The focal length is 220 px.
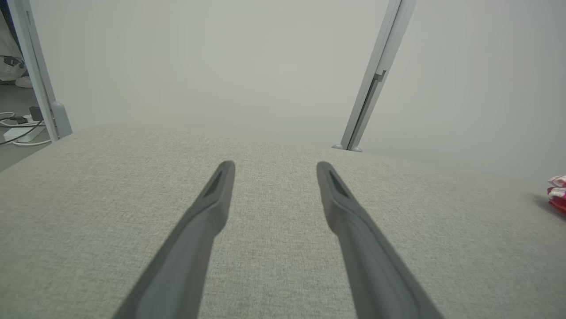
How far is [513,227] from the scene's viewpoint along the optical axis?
30.1cm

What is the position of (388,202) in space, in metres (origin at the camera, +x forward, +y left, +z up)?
(0.306, -0.150, -0.069)

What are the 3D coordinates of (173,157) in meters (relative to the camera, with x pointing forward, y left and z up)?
(0.328, 0.166, -0.005)

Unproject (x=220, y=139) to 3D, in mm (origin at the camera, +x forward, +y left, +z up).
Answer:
(409, 117, 26)

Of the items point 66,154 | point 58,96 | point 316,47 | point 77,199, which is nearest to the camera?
point 77,199

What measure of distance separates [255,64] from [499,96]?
2.528 ft

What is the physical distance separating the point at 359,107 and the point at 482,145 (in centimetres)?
47.9

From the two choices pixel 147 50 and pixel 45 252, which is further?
pixel 147 50

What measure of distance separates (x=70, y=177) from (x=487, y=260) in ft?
1.680

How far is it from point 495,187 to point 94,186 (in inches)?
26.19

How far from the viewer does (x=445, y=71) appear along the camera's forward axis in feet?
2.063

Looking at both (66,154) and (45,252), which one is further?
(66,154)

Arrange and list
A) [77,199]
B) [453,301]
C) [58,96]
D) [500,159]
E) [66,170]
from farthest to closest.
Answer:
1. [500,159]
2. [58,96]
3. [66,170]
4. [77,199]
5. [453,301]

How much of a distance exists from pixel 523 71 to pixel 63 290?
42.09 inches

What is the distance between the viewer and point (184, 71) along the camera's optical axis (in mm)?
646

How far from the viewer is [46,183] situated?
248 millimetres

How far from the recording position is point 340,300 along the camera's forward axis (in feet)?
0.604

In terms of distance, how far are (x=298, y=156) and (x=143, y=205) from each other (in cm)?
24.4

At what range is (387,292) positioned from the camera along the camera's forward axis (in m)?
0.053

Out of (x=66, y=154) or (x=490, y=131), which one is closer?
(x=66, y=154)

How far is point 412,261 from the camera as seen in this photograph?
22.6 cm

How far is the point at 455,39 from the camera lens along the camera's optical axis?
1.920ft

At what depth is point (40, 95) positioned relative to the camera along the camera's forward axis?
66.7 cm
